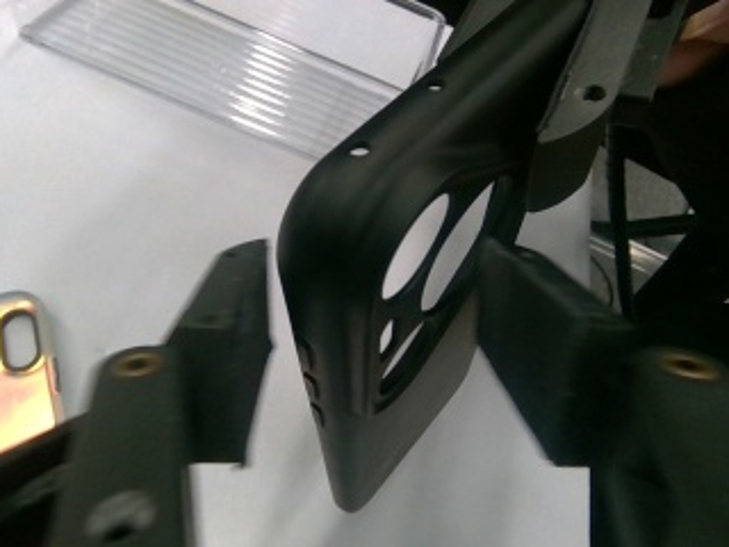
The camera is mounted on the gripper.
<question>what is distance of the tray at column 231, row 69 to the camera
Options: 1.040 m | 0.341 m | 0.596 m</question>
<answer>0.341 m</answer>
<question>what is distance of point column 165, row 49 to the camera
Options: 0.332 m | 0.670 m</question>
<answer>0.332 m</answer>
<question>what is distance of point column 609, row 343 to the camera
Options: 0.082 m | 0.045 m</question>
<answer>0.082 m</answer>
